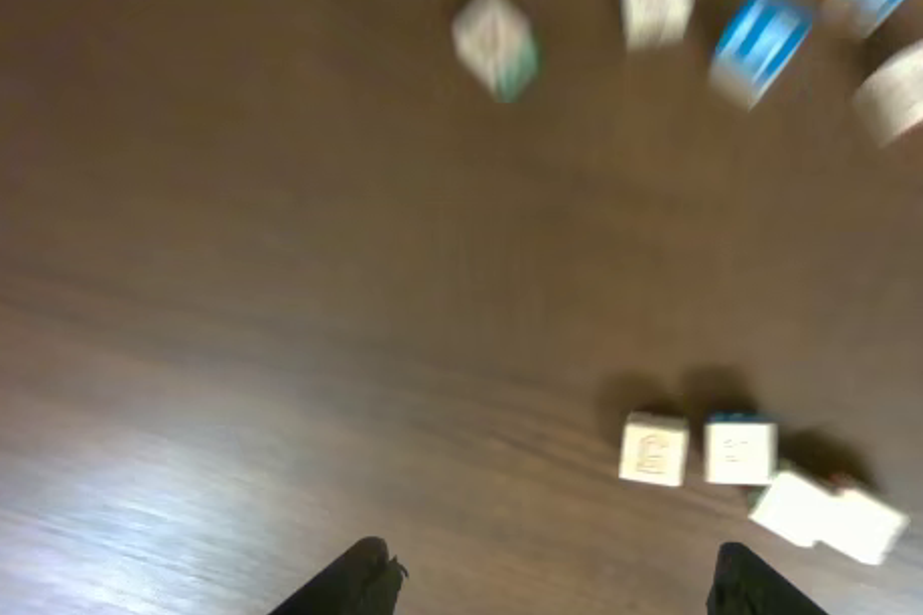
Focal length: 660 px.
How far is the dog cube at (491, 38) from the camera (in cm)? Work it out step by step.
Real size ≈ 4.7 cm
Edges: (463, 10), (530, 77)
Size in pixels = √((530 − 463)² + (77 − 10)²) = 95 px
Distance from the camera = focal length × real size ÷ size in pixels = 660 × 4.7 ÷ 95 = 32.7 cm
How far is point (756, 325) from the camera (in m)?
0.34
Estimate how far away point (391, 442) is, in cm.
38.2
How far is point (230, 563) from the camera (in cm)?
40.7
